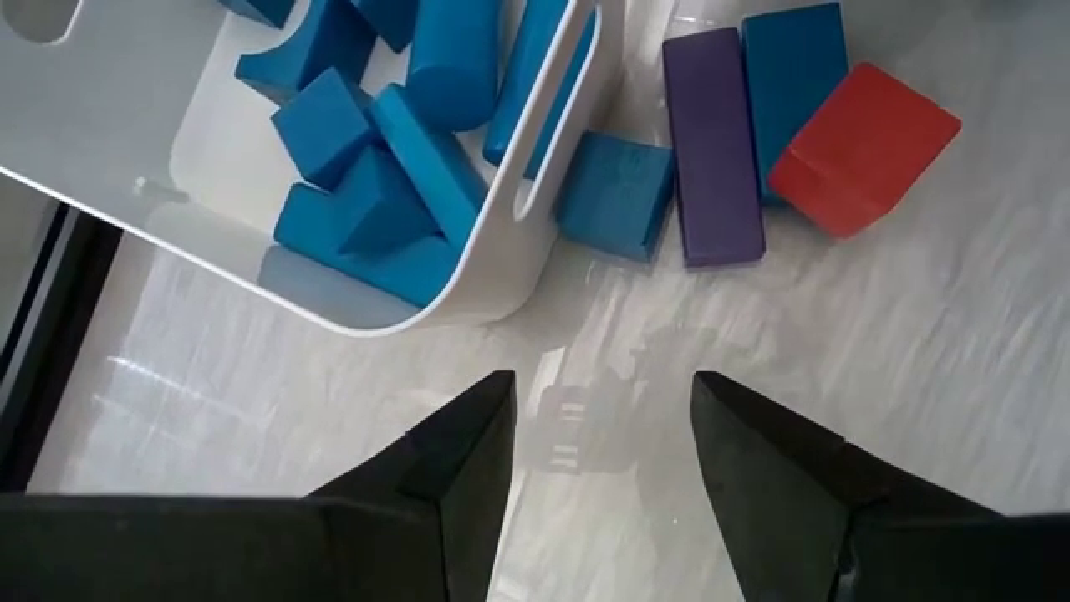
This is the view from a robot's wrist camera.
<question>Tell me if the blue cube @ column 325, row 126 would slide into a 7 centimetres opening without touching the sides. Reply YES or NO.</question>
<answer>YES</answer>
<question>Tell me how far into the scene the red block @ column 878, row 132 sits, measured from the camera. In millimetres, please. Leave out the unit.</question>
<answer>136</answer>
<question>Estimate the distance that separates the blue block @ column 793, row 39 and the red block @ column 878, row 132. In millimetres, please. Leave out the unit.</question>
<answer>54</answer>
